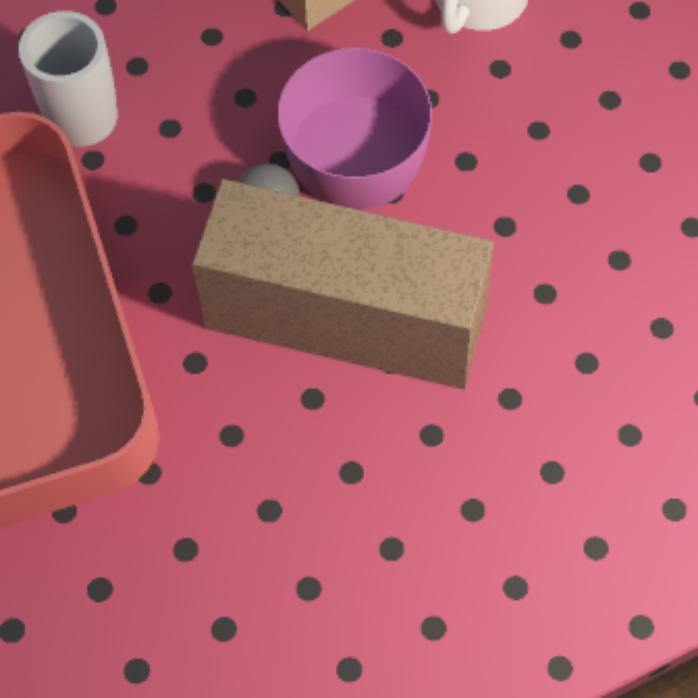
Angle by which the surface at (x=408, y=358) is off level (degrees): 90 deg
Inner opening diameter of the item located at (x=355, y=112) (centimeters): 9.8 cm
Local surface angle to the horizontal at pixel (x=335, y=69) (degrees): 85 deg
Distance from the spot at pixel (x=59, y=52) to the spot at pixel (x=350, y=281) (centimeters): 27.7 cm
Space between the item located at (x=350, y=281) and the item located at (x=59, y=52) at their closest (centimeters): 12.0 cm
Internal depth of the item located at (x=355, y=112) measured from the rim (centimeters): 4.8 cm
